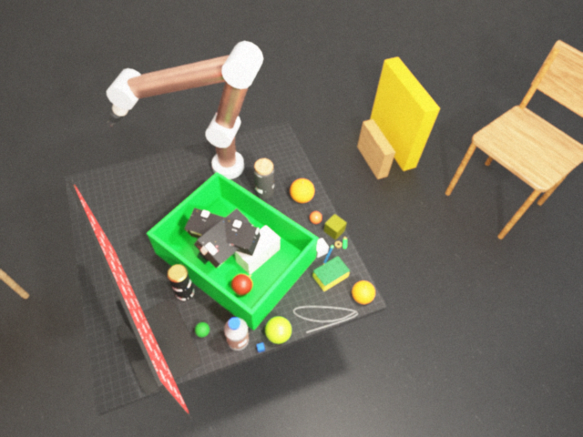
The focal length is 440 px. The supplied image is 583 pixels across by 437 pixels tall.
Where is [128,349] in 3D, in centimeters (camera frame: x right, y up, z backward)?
(-44.4, -35.7, -120.6)

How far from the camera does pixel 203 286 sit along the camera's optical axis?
1.279 metres

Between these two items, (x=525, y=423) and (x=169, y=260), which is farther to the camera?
(x=525, y=423)

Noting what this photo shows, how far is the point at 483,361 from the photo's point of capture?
2.066 meters

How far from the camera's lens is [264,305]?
1.208 metres

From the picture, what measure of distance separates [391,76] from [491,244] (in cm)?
109.2

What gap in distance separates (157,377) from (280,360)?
136.9 cm

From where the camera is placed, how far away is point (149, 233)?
4.213 feet

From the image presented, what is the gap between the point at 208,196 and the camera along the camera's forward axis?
1.434 m

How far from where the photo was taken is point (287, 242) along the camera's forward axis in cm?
141.9

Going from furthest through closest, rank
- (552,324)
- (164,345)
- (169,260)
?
(552,324) > (169,260) > (164,345)

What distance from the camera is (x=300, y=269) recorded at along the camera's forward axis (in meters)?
1.311

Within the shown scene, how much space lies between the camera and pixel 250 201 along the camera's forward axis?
1391mm

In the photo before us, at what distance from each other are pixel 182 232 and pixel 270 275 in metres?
0.322

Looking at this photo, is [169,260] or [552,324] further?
[552,324]

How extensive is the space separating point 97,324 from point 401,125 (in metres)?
1.963

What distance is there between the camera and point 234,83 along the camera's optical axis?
1.197 metres

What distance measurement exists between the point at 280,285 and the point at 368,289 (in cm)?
25.9

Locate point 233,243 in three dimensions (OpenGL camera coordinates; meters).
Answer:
(-0.163, -0.071, -1.249)

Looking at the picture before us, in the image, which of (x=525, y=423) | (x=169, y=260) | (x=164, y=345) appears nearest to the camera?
(x=164, y=345)

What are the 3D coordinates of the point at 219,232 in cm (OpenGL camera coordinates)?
(-20.3, -4.0, -125.5)

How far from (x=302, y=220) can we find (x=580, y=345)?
5.315ft

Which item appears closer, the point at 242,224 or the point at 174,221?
the point at 242,224
